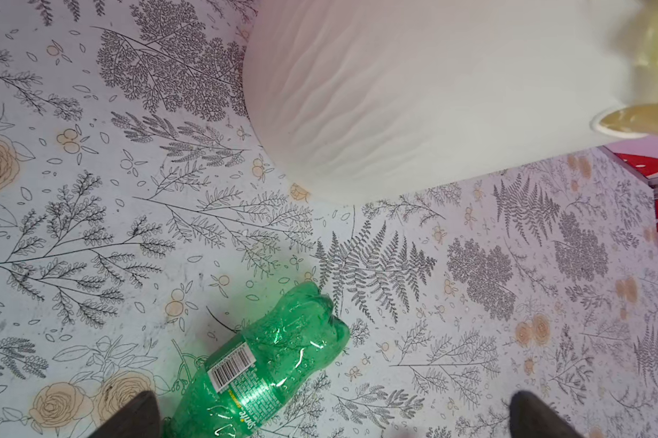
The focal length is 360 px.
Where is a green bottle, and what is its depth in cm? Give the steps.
Location: (247, 380)
Edge pixels: (211, 354), (267, 420)
Size in the image = sqrt((267 - 211)^2 + (420 - 354)^2) = 87 px
Physical size ≈ 5.8 cm
Depth = focal length * physical size / size in the image = 360 * 5.8 / 87 = 24.0 cm
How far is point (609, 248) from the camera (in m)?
0.629
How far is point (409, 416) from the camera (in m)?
0.373
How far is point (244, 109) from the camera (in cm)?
34.3
